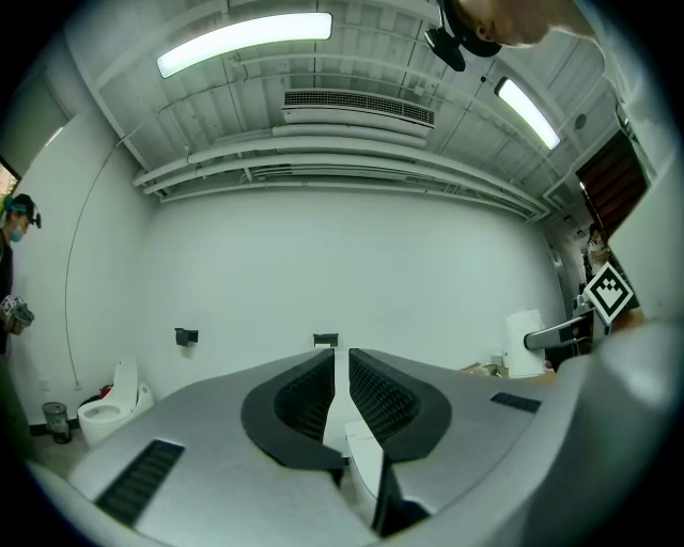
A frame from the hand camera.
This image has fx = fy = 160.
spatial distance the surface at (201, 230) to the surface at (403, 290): 6.8 ft
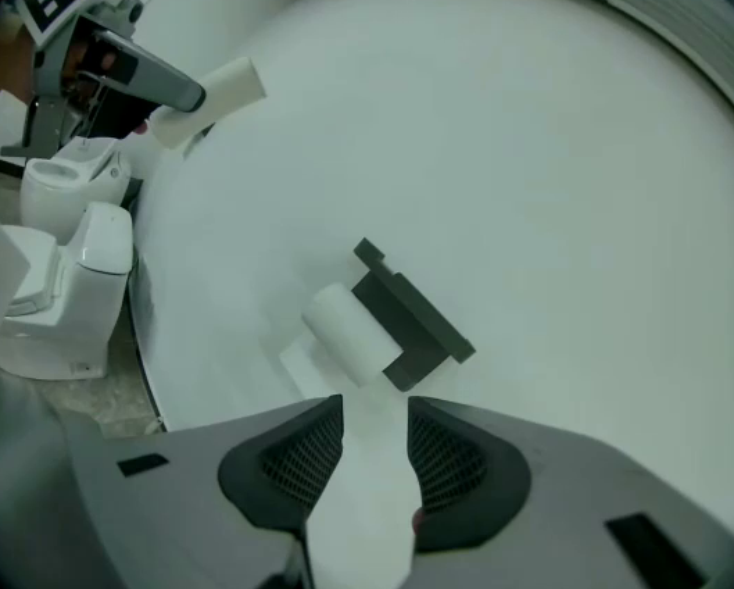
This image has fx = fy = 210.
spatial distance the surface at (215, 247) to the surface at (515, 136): 2.3 ft
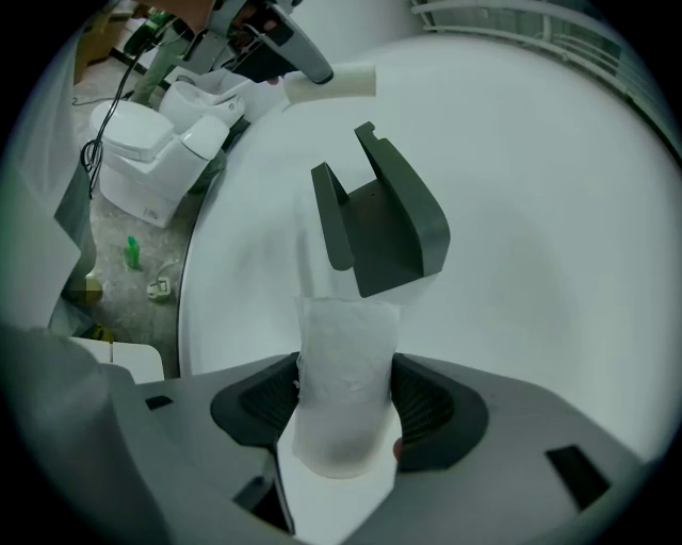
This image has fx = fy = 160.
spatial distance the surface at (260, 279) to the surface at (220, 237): 1.2 ft
